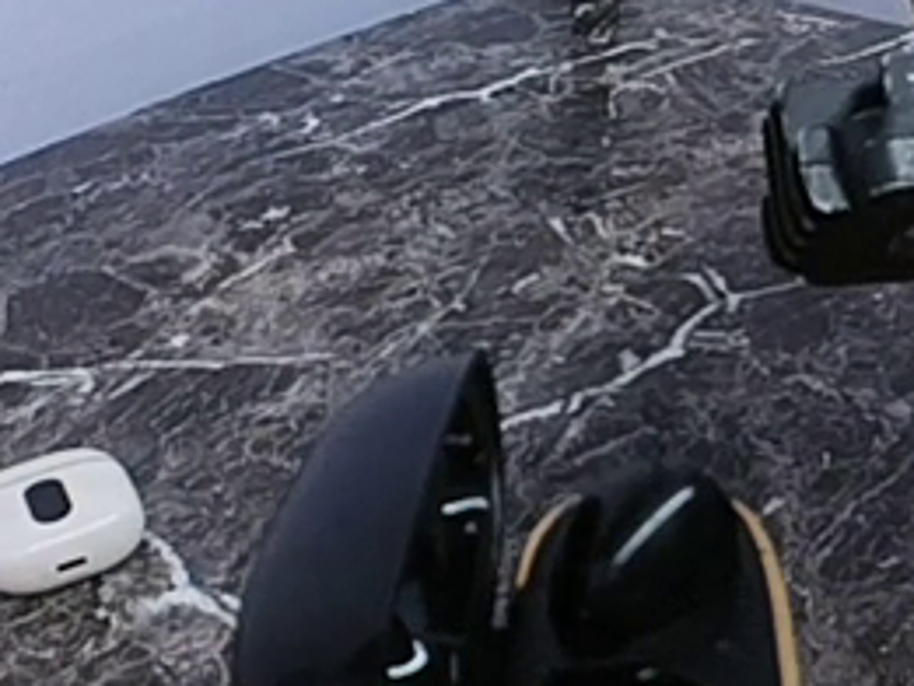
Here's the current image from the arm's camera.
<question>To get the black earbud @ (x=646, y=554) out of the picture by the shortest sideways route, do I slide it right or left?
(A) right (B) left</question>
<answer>A</answer>
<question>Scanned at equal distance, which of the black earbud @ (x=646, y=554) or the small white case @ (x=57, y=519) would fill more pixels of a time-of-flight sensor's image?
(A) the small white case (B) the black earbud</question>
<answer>A</answer>
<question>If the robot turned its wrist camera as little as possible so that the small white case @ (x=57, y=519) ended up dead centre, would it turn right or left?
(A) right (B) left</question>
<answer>B</answer>
